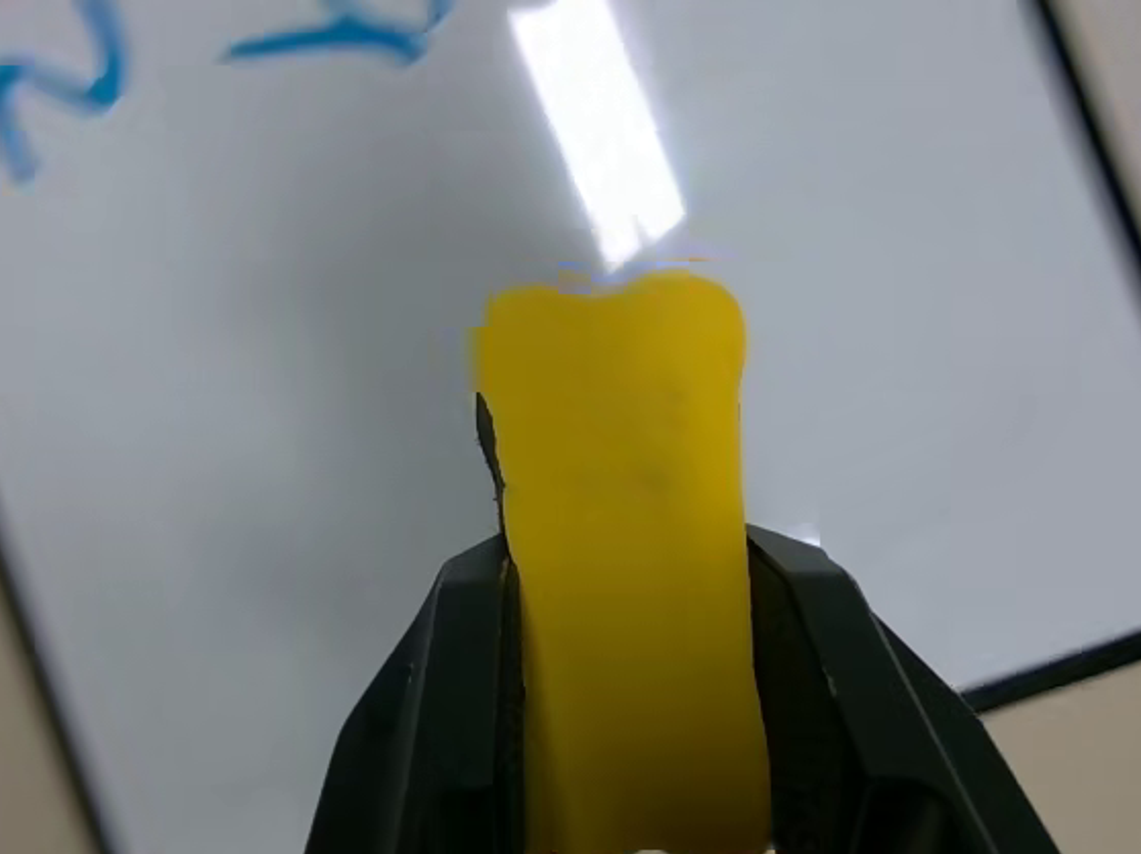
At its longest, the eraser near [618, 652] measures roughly 5.7cm.
